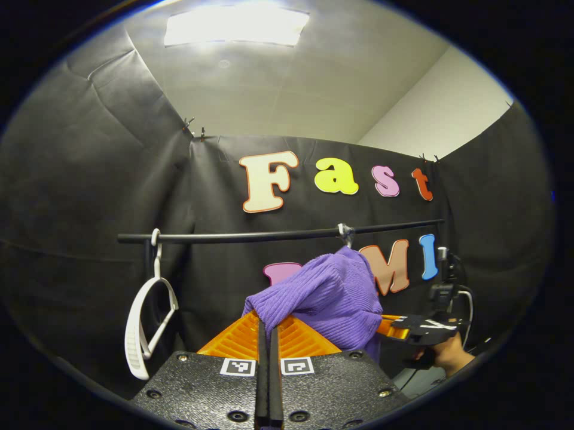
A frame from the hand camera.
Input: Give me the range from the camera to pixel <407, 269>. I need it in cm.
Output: Relative to the camera, pixel <407, 269> sits at a depth of 76.7 cm.
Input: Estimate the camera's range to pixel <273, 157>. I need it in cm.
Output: The range from the camera to pixel <273, 157> is 80.8 cm.
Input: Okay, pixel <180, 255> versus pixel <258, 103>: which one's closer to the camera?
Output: Of pixel <180, 255> and pixel <258, 103>, the shallower in depth is pixel <180, 255>.
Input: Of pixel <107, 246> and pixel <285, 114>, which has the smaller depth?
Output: Comparing how far pixel <107, 246> and pixel <285, 114> are from the camera, the nearer is pixel <107, 246>.
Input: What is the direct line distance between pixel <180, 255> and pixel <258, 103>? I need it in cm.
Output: The real-world distance between pixel <180, 255> and pixel <258, 103> is approximately 176.3 cm.
